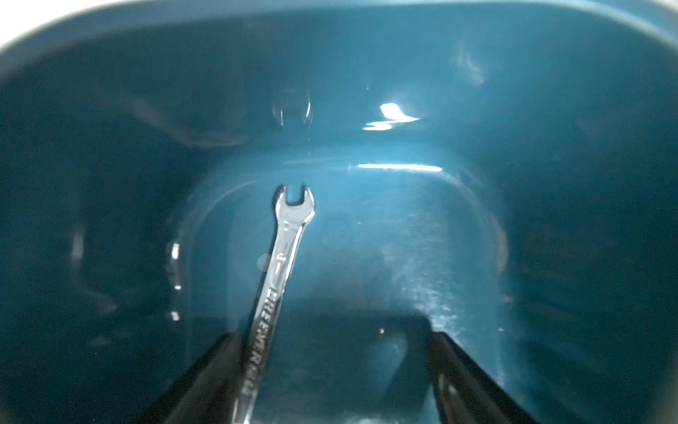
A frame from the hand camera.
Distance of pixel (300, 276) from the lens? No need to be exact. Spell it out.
Ten centimetres
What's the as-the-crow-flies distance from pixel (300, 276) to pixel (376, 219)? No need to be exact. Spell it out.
Four centimetres
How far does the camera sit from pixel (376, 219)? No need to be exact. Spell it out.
Ten centimetres
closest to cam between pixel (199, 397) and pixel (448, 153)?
Pixel (199, 397)
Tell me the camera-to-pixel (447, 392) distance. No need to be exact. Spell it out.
Eight centimetres
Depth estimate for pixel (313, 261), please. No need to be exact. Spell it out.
Ten centimetres
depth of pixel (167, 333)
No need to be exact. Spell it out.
Nine centimetres
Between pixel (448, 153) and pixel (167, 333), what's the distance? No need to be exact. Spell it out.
Thirteen centimetres
